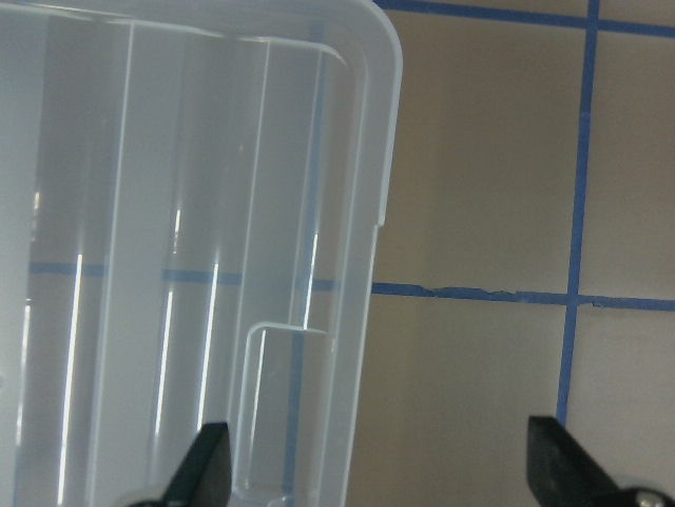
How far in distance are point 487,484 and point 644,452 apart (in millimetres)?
148

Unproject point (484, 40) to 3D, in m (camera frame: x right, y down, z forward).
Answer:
(0.123, -0.180, 0.415)

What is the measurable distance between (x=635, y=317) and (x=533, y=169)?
16.2cm

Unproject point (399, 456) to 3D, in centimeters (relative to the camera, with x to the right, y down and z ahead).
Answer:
(5.2, 17.9, 43.3)

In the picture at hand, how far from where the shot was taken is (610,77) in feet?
1.386

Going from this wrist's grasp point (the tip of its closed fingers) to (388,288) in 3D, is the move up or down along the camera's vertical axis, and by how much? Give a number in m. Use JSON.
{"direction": "up", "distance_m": 0.027}

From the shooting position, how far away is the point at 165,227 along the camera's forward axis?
41.0 cm

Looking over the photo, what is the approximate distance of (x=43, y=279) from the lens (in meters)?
0.407

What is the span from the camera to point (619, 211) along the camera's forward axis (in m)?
0.430

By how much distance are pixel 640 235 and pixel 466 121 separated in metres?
0.185

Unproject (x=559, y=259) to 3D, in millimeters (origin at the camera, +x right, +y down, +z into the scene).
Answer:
(193, 5, 430)

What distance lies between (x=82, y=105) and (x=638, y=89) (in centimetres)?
47.1

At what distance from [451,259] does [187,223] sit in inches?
8.95

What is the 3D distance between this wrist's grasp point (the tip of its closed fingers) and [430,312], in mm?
275

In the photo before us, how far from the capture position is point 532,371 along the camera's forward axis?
43.5 cm

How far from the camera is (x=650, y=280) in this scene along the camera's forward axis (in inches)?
17.14

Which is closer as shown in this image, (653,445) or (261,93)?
(261,93)

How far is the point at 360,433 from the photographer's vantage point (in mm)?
430

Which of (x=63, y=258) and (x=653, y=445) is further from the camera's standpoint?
(x=653, y=445)

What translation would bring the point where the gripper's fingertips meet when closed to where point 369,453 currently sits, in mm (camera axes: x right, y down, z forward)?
(15, 118, 271)

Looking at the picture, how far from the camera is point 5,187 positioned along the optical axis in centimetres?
39.8

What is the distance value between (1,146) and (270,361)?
28.0cm

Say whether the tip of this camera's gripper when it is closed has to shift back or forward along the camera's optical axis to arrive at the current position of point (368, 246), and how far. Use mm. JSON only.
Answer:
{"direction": "forward", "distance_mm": 80}

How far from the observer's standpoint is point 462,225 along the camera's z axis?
1.390 ft
